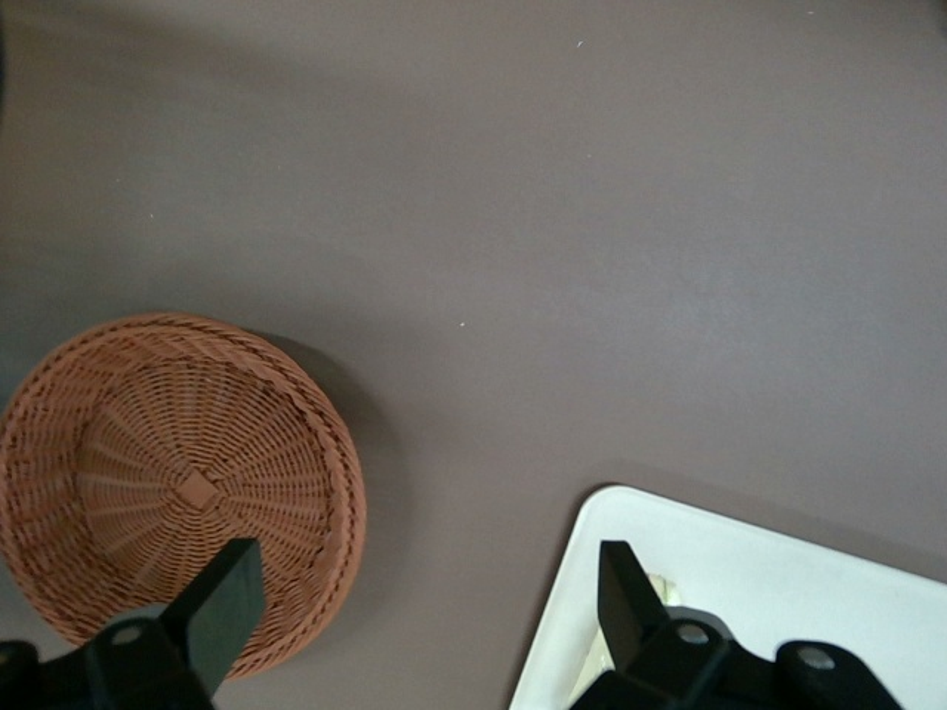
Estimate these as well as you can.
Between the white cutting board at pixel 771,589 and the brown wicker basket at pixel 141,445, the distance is 540 mm.
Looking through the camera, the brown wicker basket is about 471 mm away.
